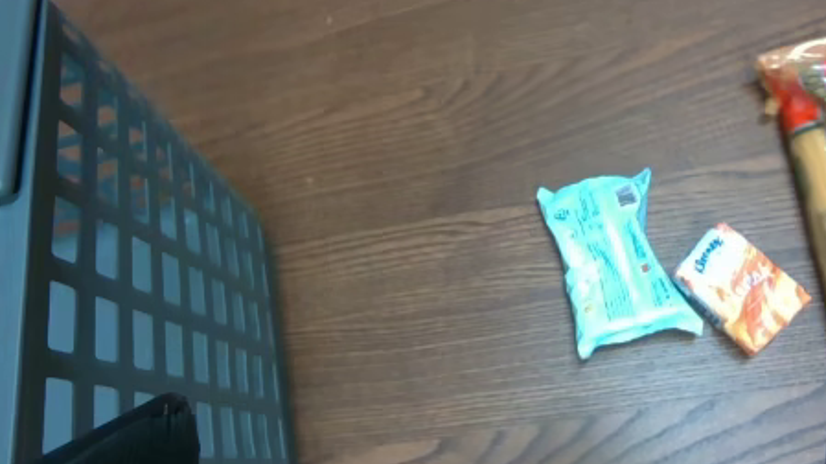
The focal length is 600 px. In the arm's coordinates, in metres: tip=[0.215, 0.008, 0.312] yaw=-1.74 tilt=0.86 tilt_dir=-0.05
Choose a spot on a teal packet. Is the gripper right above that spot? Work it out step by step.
Teal packet: at (630, 306)
Spot straight below the gripper: (570, 454)
Error right in the picture ~ 0.044 m
Error up in the picture ~ 0.090 m
Picture right, in the arm's axes = (cos(yaw), sin(yaw)) = (cos(-1.74), sin(-1.74)) = (-0.168, -0.986)
Picture up, in the arm's axes = (-sin(yaw), cos(yaw)) = (0.986, -0.168)
Move = error right * picture right + error up * picture up = 0.044 * (-0.168, -0.986) + 0.090 * (0.986, -0.168) = (0.081, -0.059) m
Target = tip + move = (0.215, 0.008) + (0.081, -0.059) = (0.296, -0.051) m
Distance to move = sqrt(0.081**2 + (-0.059)**2) = 0.100 m
Lined up (within 0.02 m)? 0.100 >= 0.02, so no
